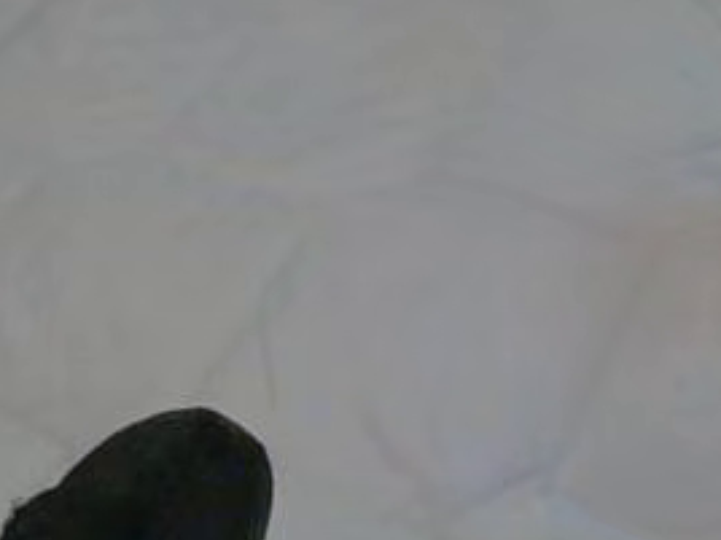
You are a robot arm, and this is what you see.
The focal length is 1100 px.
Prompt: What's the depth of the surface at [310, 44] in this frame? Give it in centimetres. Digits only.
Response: 43.7

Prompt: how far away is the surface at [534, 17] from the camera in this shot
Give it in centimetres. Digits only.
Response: 41.3

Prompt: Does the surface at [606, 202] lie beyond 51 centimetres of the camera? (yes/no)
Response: No.

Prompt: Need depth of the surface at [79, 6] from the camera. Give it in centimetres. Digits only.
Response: 49.5

